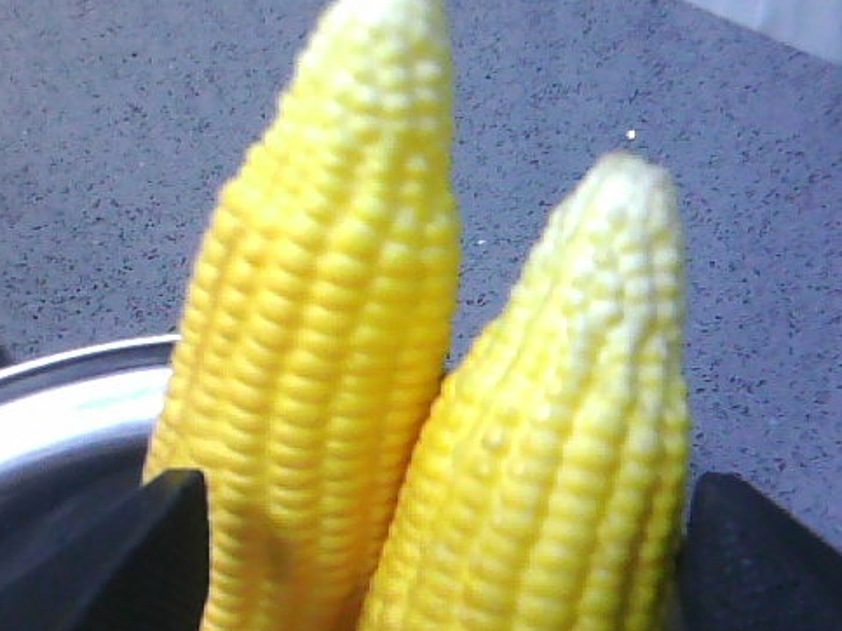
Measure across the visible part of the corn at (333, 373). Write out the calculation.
Physical span ≈ 3.7 cm
Edges: (181, 335), (433, 398)
Span in the image = sqrt((433 - 181)^2 + (398 - 335)^2) = 260 px
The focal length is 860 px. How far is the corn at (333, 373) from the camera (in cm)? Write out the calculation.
Distance from the camera = focal length * physical span / span in the image = 860 * 3.7 / 260 = 12.2 cm
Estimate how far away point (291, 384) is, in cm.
11.8
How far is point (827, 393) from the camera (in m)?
0.324
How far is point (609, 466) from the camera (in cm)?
10.6
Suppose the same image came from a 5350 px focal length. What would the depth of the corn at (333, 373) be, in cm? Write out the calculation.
Distance from the camera = focal length * physical span / span in the image = 5350 * 3.7 / 260 = 76.1 cm
